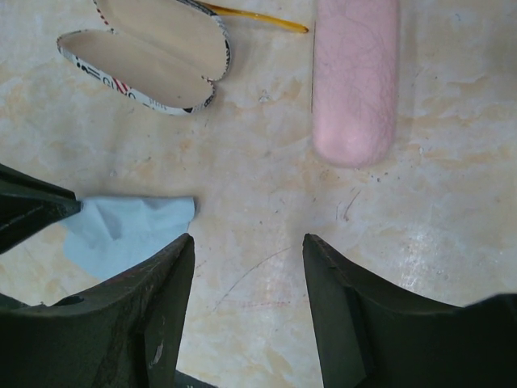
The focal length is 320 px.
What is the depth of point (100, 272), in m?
0.32
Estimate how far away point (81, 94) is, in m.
0.34
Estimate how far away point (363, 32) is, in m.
0.23
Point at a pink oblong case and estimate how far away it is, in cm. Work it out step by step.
Location: (356, 40)
Edges: (313, 81), (396, 84)
Apparent size = √((396 - 313)² + (84 - 81)²) = 83 px
Real size ≈ 6.0 cm
Depth = focal length × real size / apparent size = 320 × 6.0 / 83 = 23.1 cm
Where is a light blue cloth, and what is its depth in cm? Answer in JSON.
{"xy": [115, 234], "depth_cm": 31.6}
